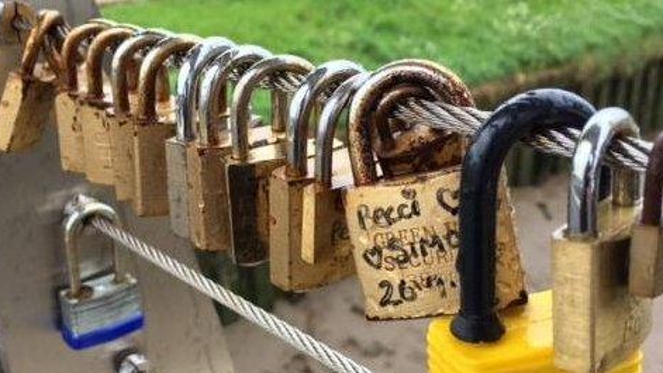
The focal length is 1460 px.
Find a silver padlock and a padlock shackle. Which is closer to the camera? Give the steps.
Silver padlock: at (99, 292), depth: about 63.4 cm
Padlock shackle: at (486, 199), depth: about 37.0 cm
Comparison: 37.0 < 63.4
Answer: padlock shackle
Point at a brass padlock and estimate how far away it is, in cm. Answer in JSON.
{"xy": [597, 261], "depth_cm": 35.6}
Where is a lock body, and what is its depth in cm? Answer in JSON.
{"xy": [421, 245], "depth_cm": 39.4}
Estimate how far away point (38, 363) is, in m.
0.63
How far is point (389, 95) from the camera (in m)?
0.40
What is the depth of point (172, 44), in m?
0.49
